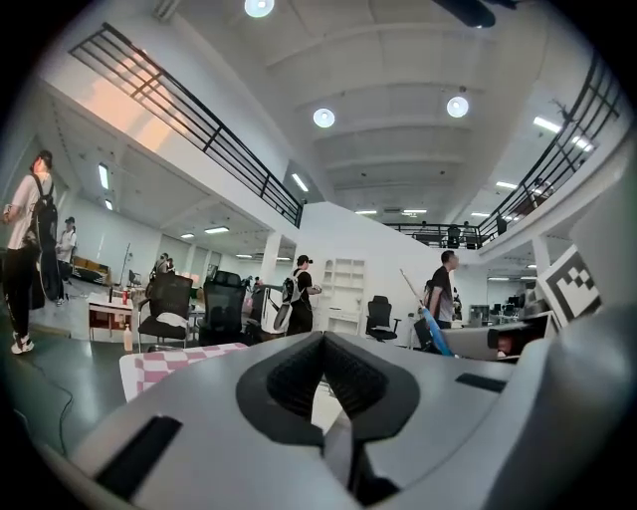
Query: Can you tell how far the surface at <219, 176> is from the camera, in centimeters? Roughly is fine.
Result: 199
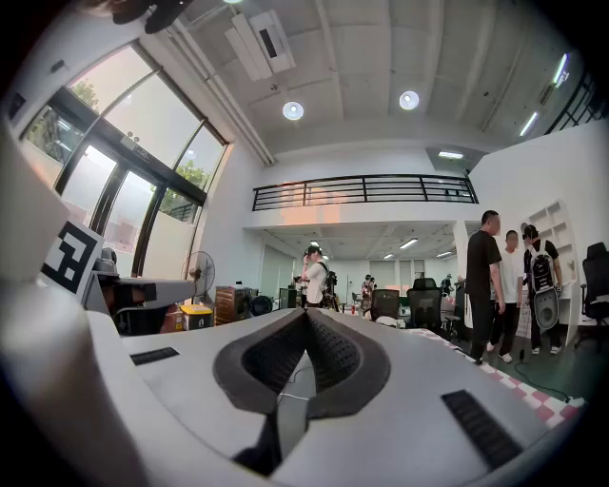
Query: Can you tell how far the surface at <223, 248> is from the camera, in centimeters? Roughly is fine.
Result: 305
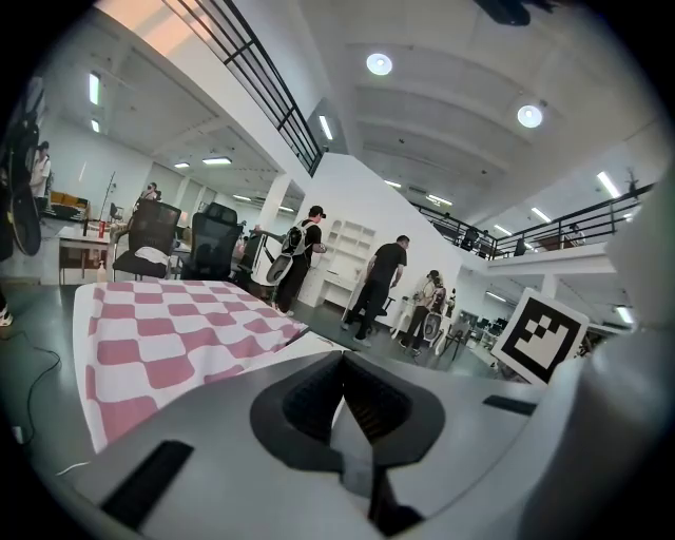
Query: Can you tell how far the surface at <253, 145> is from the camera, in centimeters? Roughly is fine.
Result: 194
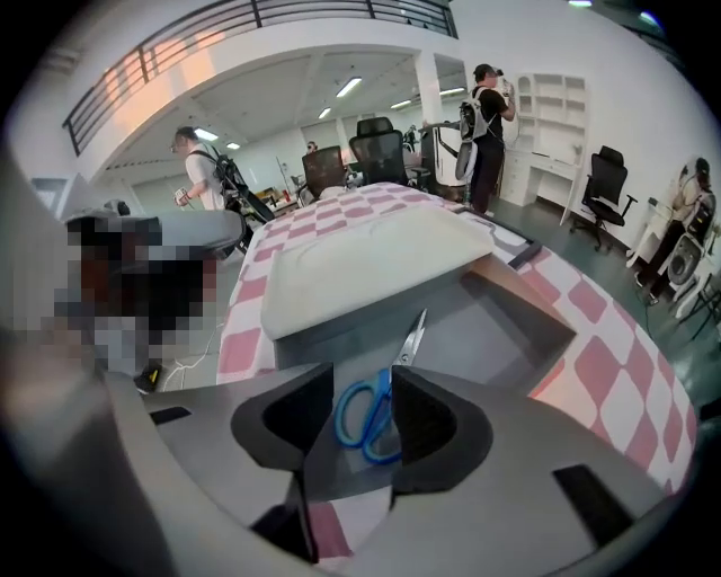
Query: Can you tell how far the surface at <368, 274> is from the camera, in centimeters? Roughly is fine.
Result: 16
